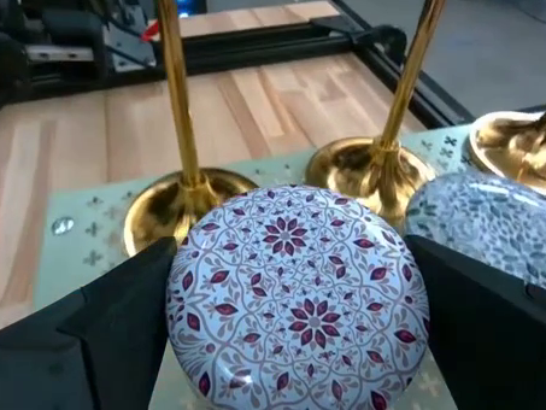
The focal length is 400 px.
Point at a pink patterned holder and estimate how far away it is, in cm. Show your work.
Position in the image: (300, 311)
Edges: (168, 296), (426, 298)
Apparent span = sqrt((426 - 168)^2 + (298 - 296)^2) = 258 px
Physical span: about 5.7 cm
Distance from the camera = focal length * physical span / apparent span = 400 * 5.7 / 258 = 8.8 cm
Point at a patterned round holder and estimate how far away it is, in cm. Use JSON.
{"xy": [474, 210], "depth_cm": 13.4}
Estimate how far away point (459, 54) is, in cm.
232.3
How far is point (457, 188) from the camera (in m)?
0.142
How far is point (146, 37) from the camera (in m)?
0.505
